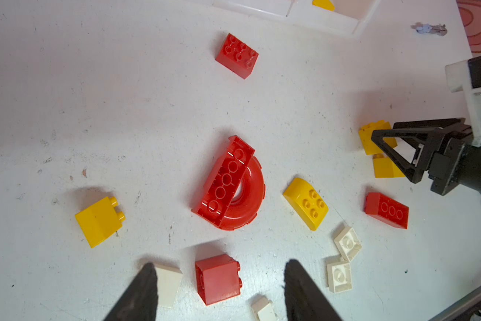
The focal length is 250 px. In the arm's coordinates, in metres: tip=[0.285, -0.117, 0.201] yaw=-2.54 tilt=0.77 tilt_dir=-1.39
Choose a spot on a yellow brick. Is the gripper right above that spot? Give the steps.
Yellow brick: pixel (300, 194)
Where the gripper would land: (153, 226)
Error right in the image ≈ 0.180 m
Error up in the image ≈ 0.031 m
Image right, in the arm's axes = (cos(yaw), sin(yaw)) = (cos(-2.54), sin(-2.54)) = (-0.824, -0.566)
Image up, in the arm's axes = (-sin(yaw), cos(yaw)) = (0.566, -0.824)
Move = error right × image right + error up × image up = 0.180 × (-0.824, -0.566) + 0.031 × (0.566, -0.824) = (-0.131, -0.127) m
New position = tip + move = (0.285, -0.117) + (-0.131, -0.127) = (0.154, -0.244) m
Distance to move = √((-0.131)² + (-0.127)²) = 0.182 m
Lined up (within 0.02 m)? 0.182 ≥ 0.02, so no
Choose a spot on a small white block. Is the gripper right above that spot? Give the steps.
Small white block: pixel (264, 311)
Where the gripper would land: (153, 226)
Error right in the image ≈ 0.126 m
Error up in the image ≈ -0.090 m
Image right, in the arm's axes = (cos(yaw), sin(yaw)) = (cos(-2.54), sin(-2.54)) = (-0.824, -0.566)
Image up, in the arm's axes = (-sin(yaw), cos(yaw)) = (0.566, -0.824)
Move = error right × image right + error up × image up = 0.126 × (-0.824, -0.566) + (-0.090) × (0.566, -0.824) = (-0.155, 0.003) m
New position = tip + move = (0.285, -0.117) + (-0.155, 0.003) = (0.130, -0.114) m
Distance to move = √((-0.155)² + 0.003²) = 0.155 m
Lined up (within 0.02 m)? 0.155 ≥ 0.02, so no
